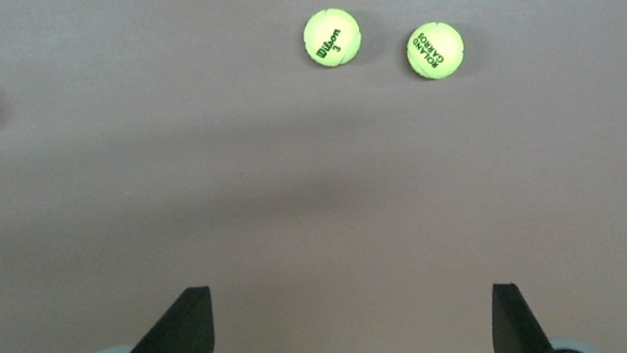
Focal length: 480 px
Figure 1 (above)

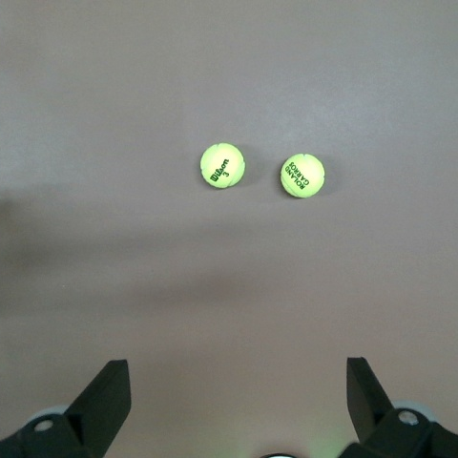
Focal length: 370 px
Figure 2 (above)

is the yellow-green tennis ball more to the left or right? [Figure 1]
right
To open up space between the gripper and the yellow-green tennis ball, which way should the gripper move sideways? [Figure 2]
left
